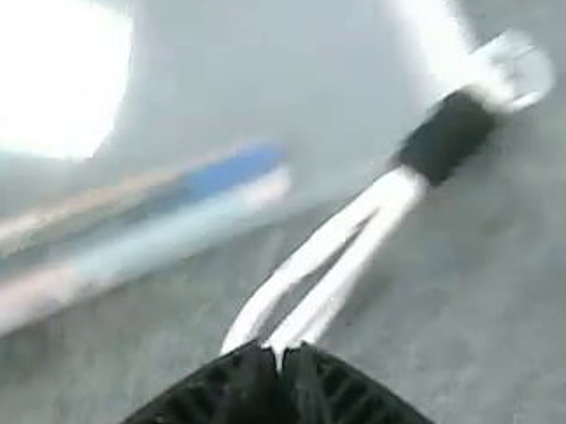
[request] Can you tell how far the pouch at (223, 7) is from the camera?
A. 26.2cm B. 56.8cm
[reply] A
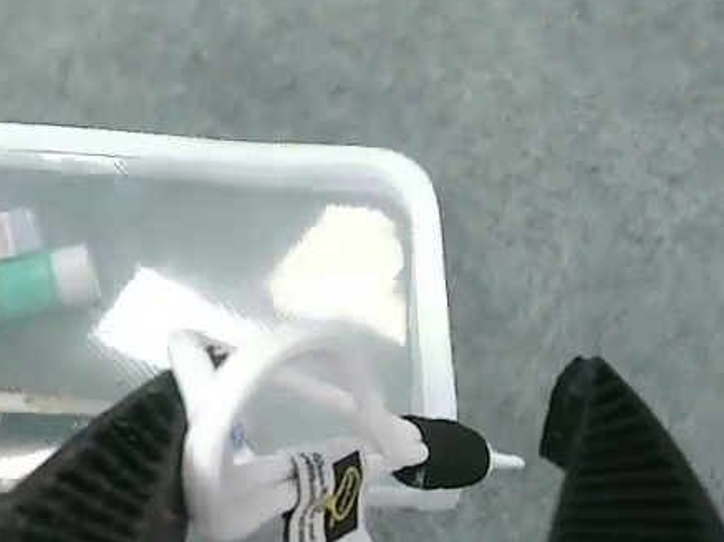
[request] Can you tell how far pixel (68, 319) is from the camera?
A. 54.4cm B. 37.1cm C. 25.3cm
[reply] C
